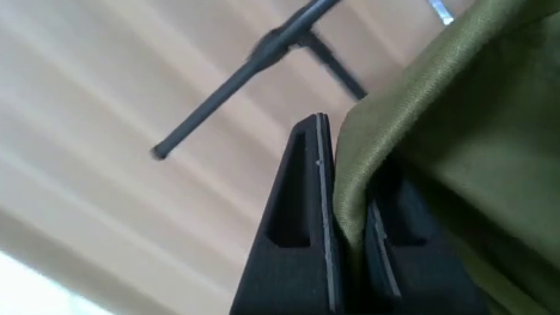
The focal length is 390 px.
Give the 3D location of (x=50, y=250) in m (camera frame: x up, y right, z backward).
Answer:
(-0.247, -0.607, -1.082)

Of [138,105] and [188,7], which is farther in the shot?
[138,105]

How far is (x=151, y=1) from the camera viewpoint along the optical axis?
0.71 m

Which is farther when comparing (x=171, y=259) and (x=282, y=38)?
(x=171, y=259)

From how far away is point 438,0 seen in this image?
63.5 cm

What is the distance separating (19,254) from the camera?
1046 millimetres

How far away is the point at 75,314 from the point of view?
113.7cm

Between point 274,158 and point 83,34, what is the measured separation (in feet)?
1.54

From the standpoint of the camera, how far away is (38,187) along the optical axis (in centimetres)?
100.3

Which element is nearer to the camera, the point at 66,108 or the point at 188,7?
the point at 188,7

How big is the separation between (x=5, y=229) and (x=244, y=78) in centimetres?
86.4

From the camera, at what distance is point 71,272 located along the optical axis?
1133 mm

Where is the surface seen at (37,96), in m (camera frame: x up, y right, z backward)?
(0.136, -0.534, -0.892)

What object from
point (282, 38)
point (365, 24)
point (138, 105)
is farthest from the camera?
point (138, 105)

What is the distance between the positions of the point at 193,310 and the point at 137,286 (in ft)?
0.77

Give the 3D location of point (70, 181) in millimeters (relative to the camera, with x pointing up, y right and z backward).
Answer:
(-59, -528, -1020)

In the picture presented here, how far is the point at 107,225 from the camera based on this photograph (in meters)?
1.11

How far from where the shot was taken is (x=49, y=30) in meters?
0.79

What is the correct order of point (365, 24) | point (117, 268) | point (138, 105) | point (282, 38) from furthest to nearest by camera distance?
1. point (117, 268)
2. point (138, 105)
3. point (365, 24)
4. point (282, 38)

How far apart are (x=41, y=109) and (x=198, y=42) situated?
0.43 meters

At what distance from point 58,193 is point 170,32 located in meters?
0.55

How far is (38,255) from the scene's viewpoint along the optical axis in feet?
3.52

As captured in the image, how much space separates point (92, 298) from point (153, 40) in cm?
82.3
